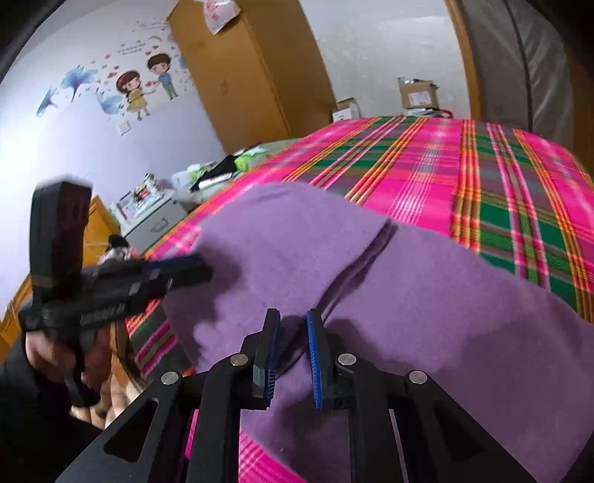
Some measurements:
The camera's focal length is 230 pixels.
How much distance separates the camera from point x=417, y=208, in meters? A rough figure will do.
0.21 meters from the camera.
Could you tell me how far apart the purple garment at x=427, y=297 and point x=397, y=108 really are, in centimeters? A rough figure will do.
Looks like 152 centimeters.
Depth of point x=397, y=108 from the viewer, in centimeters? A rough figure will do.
Around 114 centimeters.
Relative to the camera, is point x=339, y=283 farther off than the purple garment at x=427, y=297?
yep
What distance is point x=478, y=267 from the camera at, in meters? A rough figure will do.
It's about 0.12 meters away.
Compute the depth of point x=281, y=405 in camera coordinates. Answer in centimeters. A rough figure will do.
Point x=281, y=405 sits about 11 centimeters away.
